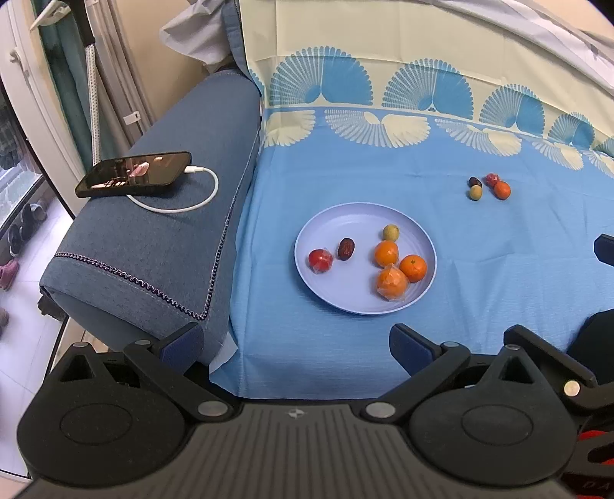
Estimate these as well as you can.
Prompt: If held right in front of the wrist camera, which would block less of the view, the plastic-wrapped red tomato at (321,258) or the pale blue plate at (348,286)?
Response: the plastic-wrapped red tomato

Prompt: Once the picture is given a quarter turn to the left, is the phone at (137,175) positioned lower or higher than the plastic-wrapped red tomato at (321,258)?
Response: lower

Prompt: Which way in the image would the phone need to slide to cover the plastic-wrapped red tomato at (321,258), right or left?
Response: right

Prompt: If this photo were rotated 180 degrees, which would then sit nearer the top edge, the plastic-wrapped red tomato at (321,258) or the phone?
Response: the plastic-wrapped red tomato

